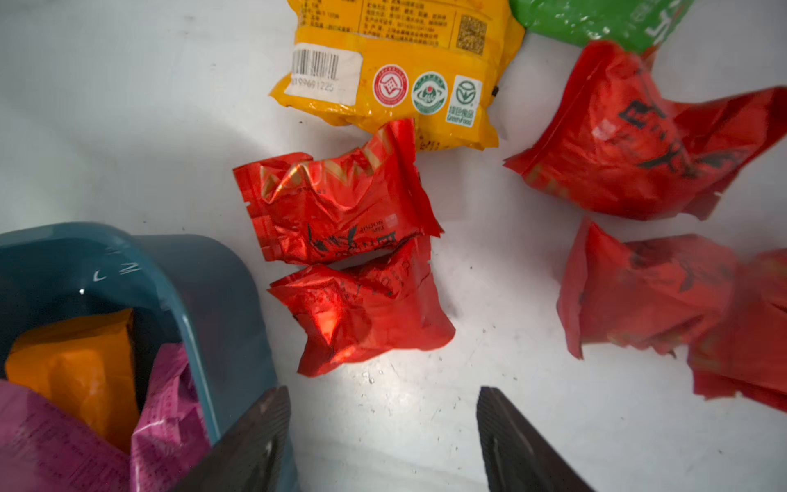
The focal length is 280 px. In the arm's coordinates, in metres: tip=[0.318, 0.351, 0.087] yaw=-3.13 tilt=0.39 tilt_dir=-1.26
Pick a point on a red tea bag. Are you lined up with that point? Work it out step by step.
Red tea bag: pixel (367, 310)
Going straight down, the gripper lands at: (401, 330)
Gap right in the image ≈ -0.013 m
Gap up in the image ≈ 0.022 m
Image right, in the arm's axes = (cos(yaw), sin(yaw)) = (cos(-3.13), sin(-3.13)) = (-1.000, -0.012)
Image up, in the arm's axes = (-sin(yaw), cos(yaw)) = (0.012, -1.000)
Move = gap right × image right + gap up × image up = -0.013 × (-1.000, -0.012) + 0.022 × (0.012, -1.000) = (0.013, -0.022) m
Target = tip + move = (0.318, 0.351) + (0.013, -0.022) = (0.331, 0.329) m
Length of the move = √(0.013² + (-0.022)²) = 0.026 m
Lined up (within 0.02 m)? 0.026 ≥ 0.02, so no
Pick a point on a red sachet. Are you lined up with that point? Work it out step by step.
Red sachet: pixel (332, 209)
Going straight down, the gripper lands at: (401, 330)
Gap right in the image ≈ -0.027 m
Gap up in the image ≈ 0.063 m
Image right, in the arm's axes = (cos(yaw), sin(yaw)) = (cos(-3.13), sin(-3.13)) = (-1.000, -0.012)
Image up, in the arm's axes = (-sin(yaw), cos(yaw)) = (0.012, -1.000)
Move = gap right × image right + gap up × image up = -0.027 × (-1.000, -0.012) + 0.063 × (0.012, -1.000) = (0.028, -0.063) m
Target = tip + move = (0.318, 0.351) + (0.028, -0.063) = (0.346, 0.288) m
Length of the move = √(0.028² + (-0.063)²) = 0.069 m
Lined up (within 0.02 m)? 0.069 ≥ 0.02, so no
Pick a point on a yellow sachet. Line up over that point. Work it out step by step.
Yellow sachet: pixel (389, 60)
Going straight down, the gripper lands at: (401, 330)
Gap right in the image ≈ -0.004 m
Gap up in the image ≈ 0.122 m
Image right, in the arm's axes = (cos(yaw), sin(yaw)) = (cos(-3.13), sin(-3.13)) = (-1.000, -0.012)
Image up, in the arm's axes = (-sin(yaw), cos(yaw)) = (0.012, -1.000)
Move = gap right × image right + gap up × image up = -0.004 × (-1.000, -0.012) + 0.122 × (0.012, -1.000) = (0.005, -0.122) m
Target = tip + move = (0.318, 0.351) + (0.005, -0.122) = (0.323, 0.229) m
Length of the move = √(0.005² + (-0.122)²) = 0.122 m
Lined up already (within 0.02 m)? 0.122 ≥ 0.02, so no
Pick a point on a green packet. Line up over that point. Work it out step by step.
Green packet: pixel (638, 24)
Going straight down, the gripper lands at: (401, 330)
Gap right in the image ≈ 0.093 m
Gap up in the image ≈ 0.129 m
Image right, in the arm's axes = (cos(yaw), sin(yaw)) = (cos(-3.13), sin(-3.13)) = (-1.000, -0.012)
Image up, in the arm's axes = (-sin(yaw), cos(yaw)) = (0.012, -1.000)
Move = gap right × image right + gap up × image up = 0.093 × (-1.000, -0.012) + 0.129 × (0.012, -1.000) = (-0.091, -0.130) m
Target = tip + move = (0.318, 0.351) + (-0.091, -0.130) = (0.227, 0.221) m
Length of the move = √((-0.091)² + (-0.130)²) = 0.159 m
Lined up already (within 0.02 m)? 0.159 ≥ 0.02, so no
